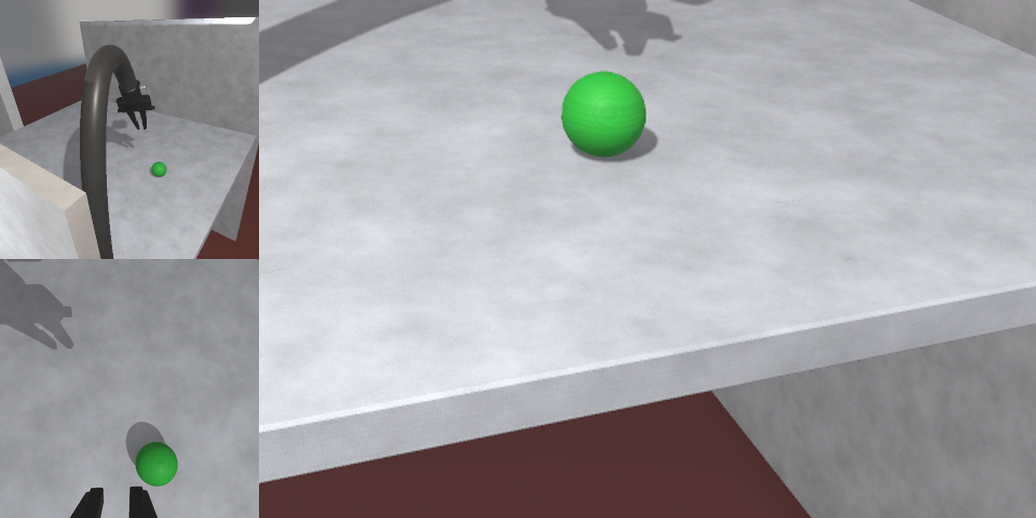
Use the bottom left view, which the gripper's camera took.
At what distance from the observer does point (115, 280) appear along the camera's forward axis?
1.361 ft

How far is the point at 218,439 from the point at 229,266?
358mm

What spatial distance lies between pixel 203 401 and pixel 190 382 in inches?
1.52

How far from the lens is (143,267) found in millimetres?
429

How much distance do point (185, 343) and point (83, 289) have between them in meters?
0.208

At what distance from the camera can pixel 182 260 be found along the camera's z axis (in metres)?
0.442

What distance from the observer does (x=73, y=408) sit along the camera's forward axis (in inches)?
13.26

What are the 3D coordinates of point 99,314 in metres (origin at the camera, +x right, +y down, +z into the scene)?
(-0.052, -0.130, 0.390)

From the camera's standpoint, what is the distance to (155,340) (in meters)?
0.382

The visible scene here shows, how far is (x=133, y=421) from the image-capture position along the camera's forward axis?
0.336 metres

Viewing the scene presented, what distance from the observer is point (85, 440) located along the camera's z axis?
1.061 ft

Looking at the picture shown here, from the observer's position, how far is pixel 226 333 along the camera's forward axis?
1.302 feet

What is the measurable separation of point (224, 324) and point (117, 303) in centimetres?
20.3

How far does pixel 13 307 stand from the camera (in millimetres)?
382

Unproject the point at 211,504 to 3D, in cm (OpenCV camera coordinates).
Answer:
(11.7, 16.6, 30.8)

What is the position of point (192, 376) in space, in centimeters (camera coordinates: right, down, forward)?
(10.7, -2.0, 36.6)

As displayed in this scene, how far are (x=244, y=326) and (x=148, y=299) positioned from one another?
189mm
